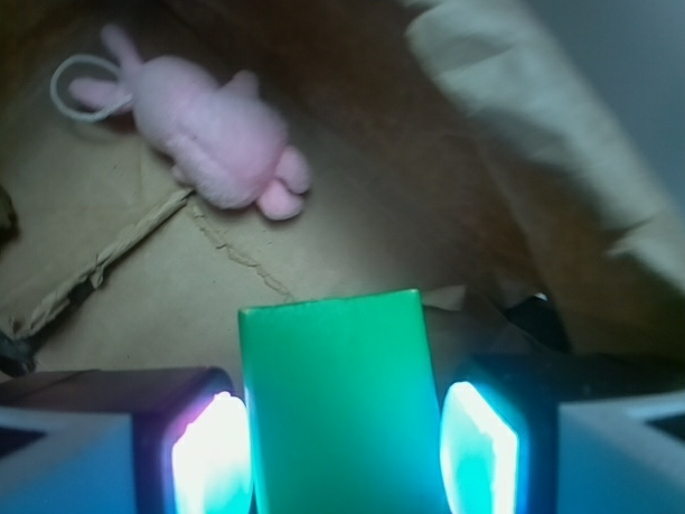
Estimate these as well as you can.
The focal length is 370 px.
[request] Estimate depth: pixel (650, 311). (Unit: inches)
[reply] approximately 3.1in
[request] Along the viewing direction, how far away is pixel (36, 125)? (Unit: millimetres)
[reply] approximately 159mm
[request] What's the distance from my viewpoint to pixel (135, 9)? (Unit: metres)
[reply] approximately 0.173m
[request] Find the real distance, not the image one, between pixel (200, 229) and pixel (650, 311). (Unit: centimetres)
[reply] approximately 16.4cm
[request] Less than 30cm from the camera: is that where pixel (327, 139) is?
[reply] yes
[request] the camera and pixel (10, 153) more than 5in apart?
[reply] yes
